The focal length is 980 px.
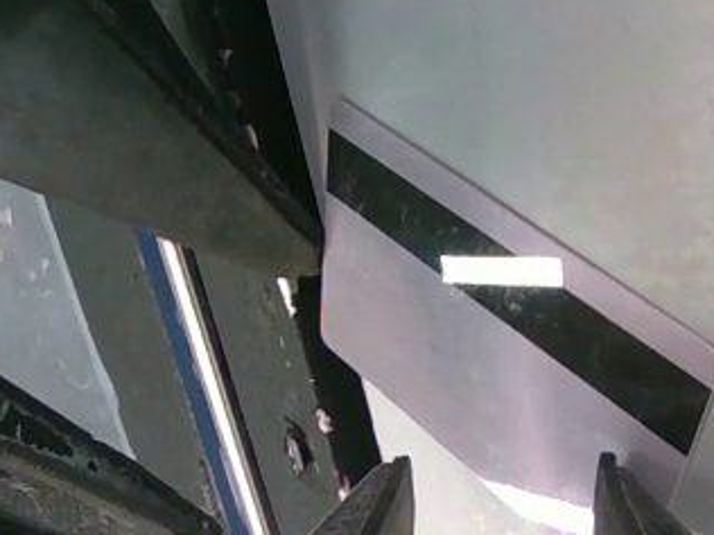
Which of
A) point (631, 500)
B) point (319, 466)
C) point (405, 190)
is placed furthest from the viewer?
point (319, 466)

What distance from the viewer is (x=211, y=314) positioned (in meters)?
0.246

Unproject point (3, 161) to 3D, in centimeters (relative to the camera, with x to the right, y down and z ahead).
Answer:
(-6.4, -1.9, 19.5)

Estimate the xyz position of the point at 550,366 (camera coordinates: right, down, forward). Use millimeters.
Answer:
(30, 16, 150)

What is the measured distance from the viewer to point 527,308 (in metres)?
0.150

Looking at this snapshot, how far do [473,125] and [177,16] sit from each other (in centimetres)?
8.4

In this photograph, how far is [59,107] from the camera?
181 mm

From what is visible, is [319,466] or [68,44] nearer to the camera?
[68,44]

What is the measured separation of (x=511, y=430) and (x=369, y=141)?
0.181 ft

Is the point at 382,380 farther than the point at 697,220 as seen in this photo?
Yes

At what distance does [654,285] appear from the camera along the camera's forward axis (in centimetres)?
12.8

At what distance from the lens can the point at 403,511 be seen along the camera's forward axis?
0.129 metres

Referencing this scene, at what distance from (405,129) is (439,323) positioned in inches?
1.32

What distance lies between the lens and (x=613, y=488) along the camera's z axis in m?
0.124

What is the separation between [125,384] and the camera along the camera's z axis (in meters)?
0.299

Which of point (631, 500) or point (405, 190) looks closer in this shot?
point (631, 500)

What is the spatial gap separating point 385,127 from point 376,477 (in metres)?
0.062

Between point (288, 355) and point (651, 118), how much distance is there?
0.116 metres

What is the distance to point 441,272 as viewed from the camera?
0.166 metres

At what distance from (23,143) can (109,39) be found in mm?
34

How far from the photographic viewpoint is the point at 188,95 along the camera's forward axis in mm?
174

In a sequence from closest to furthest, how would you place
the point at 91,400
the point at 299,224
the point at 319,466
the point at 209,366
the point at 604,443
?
the point at 604,443, the point at 299,224, the point at 319,466, the point at 209,366, the point at 91,400

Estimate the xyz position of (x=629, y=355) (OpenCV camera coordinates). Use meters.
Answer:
(0.039, 0.013, 0.135)
